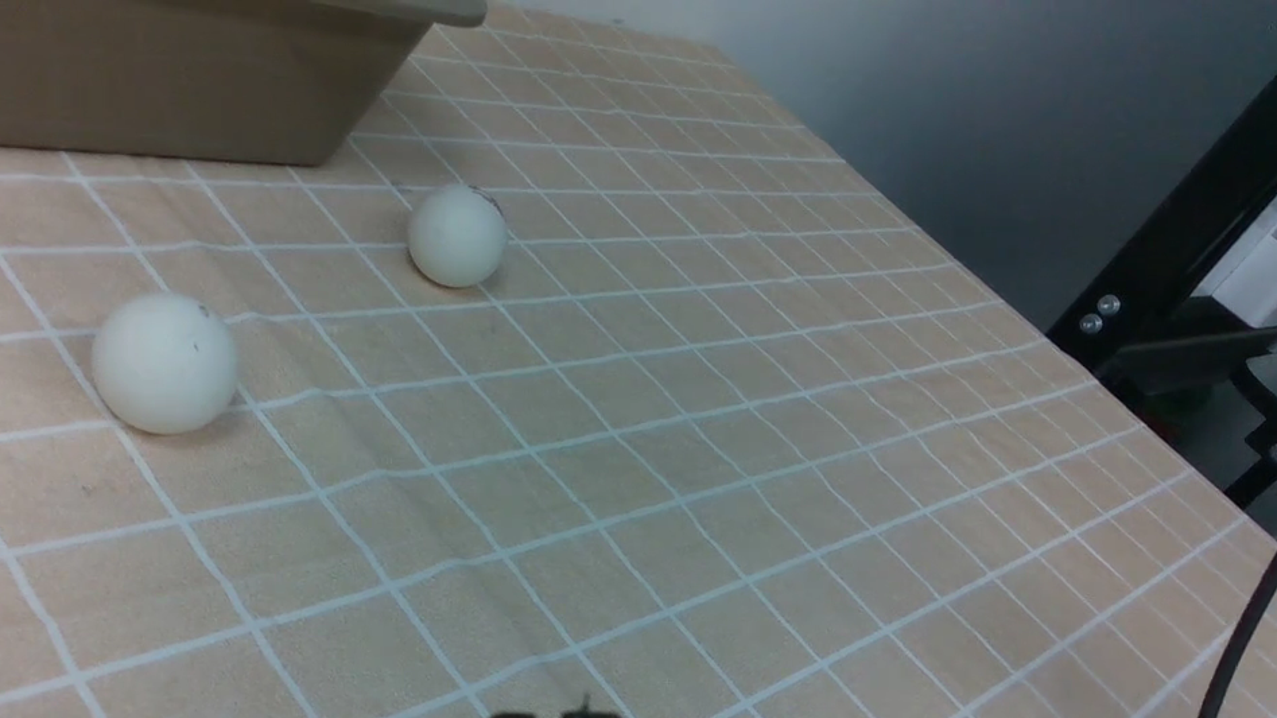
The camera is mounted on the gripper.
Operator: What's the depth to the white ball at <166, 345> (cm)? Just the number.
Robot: 32.5
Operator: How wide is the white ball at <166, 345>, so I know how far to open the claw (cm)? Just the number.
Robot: 3.8
